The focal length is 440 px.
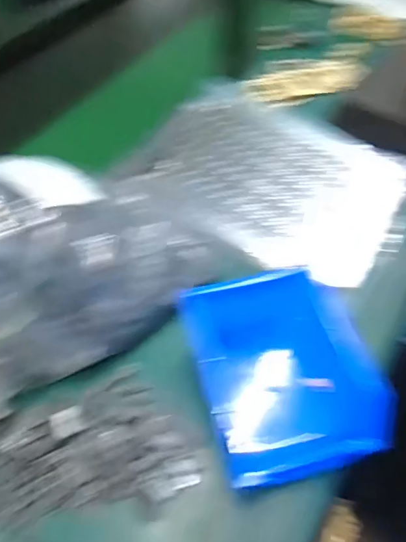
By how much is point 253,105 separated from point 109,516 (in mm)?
477

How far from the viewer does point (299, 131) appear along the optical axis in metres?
0.53

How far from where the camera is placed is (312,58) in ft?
2.15

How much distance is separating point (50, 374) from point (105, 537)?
0.408ft

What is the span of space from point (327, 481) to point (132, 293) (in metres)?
0.20

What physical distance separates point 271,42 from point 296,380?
525mm

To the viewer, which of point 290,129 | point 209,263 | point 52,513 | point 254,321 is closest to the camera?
point 52,513

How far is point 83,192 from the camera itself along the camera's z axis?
1.188ft

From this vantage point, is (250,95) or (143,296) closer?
(143,296)

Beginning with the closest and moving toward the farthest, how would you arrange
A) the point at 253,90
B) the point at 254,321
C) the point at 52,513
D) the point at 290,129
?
the point at 52,513 < the point at 254,321 < the point at 290,129 < the point at 253,90

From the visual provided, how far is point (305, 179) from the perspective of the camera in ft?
1.59

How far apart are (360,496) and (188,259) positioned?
0.53 meters

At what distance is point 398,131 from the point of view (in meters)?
0.51

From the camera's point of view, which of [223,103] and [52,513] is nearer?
[52,513]

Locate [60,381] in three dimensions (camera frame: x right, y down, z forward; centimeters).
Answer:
(-11.2, 8.7, 34.2)

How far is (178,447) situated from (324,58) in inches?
22.67

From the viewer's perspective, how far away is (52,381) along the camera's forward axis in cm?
34.0

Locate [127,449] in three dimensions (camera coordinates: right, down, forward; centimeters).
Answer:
(-5.5, 12.9, 31.4)

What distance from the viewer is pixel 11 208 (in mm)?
309

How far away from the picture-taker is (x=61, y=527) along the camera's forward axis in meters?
0.29

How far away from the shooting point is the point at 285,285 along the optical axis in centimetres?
34.7

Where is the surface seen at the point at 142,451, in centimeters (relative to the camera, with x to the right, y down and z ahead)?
(-4.4, 13.1, 31.5)
